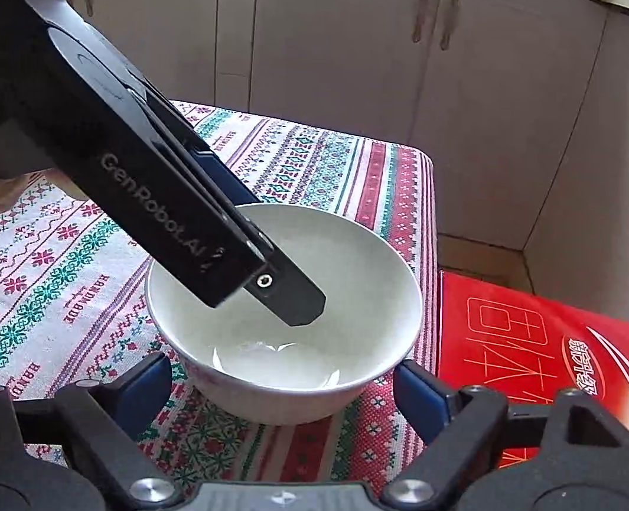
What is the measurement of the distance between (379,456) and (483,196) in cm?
97.4

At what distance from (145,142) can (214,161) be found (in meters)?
0.113

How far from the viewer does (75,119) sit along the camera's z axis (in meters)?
0.084

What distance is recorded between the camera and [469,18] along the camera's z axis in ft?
2.574

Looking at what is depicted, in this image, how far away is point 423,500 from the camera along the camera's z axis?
5.3 centimetres

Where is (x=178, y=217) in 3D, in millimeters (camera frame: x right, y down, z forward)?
(-32, -9, 101)

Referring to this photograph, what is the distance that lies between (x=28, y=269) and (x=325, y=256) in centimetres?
18.4

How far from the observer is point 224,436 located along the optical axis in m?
0.174

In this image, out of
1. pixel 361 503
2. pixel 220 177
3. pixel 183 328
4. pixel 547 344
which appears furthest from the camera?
pixel 547 344

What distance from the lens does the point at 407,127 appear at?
0.970 m

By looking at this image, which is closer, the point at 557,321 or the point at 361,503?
the point at 361,503

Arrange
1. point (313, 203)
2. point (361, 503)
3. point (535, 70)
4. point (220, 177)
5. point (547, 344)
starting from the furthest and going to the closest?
1. point (535, 70)
2. point (313, 203)
3. point (547, 344)
4. point (220, 177)
5. point (361, 503)

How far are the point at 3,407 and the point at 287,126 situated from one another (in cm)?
39.1

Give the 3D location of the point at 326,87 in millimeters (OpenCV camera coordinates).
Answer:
(30, -379, 943)

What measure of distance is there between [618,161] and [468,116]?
36.3 centimetres

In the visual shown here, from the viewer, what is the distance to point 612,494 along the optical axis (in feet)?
0.152

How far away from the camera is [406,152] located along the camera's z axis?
41.8 cm

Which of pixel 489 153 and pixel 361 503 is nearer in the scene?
pixel 361 503

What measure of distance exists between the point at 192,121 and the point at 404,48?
2.057 feet

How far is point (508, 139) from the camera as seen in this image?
0.932m

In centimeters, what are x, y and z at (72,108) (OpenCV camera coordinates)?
(-5.3, -3.3, 8.3)

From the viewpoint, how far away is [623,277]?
615mm

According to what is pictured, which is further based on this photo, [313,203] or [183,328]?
[313,203]
